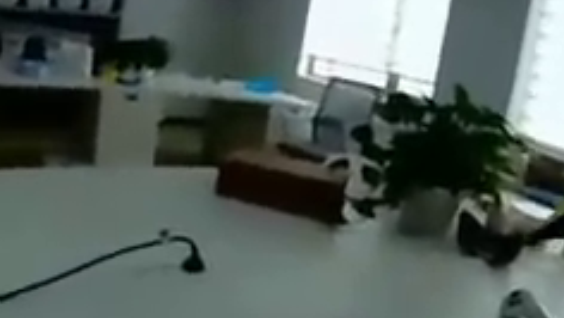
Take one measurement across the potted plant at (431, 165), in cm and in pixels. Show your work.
Physical size ≈ 31.2 cm
Opposite edges: (379, 112), (463, 197)
Size in pixels = √((463 - 379)² + (197 - 112)²) = 120 px
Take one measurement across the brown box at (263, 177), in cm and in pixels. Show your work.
Physical size ≈ 30.8 cm
Opposite edges: (219, 166), (342, 198)
Size in pixels = √((342 - 219)² + (198 - 166)²) = 127 px
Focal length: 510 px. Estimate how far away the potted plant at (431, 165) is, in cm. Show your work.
Distance = focal length × physical size / size in pixels = 510 × 31.2 / 120 = 132.6 cm
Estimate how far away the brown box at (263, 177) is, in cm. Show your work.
Distance = focal length × physical size / size in pixels = 510 × 30.8 / 127 = 123.7 cm
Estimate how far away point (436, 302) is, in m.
0.859
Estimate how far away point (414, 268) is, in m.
0.992
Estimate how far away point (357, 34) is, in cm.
418.9
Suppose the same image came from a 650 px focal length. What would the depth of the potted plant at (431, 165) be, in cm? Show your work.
Distance = focal length × physical size / size in pixels = 650 × 31.2 / 120 = 169.0 cm
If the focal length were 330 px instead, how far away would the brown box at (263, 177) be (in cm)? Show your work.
Distance = focal length × physical size / size in pixels = 330 × 30.8 / 127 = 80.0 cm
